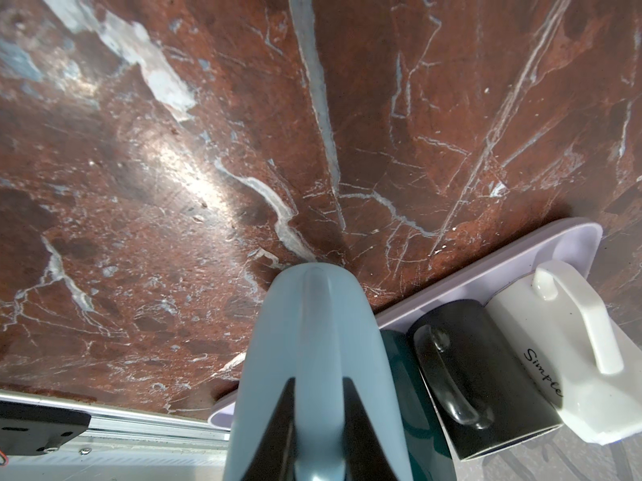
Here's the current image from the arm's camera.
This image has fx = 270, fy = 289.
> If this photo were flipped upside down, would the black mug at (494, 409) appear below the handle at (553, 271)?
No
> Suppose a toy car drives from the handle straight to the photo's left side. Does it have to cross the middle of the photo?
Yes
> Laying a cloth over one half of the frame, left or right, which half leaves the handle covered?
Right
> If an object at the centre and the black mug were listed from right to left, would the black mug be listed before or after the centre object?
Before
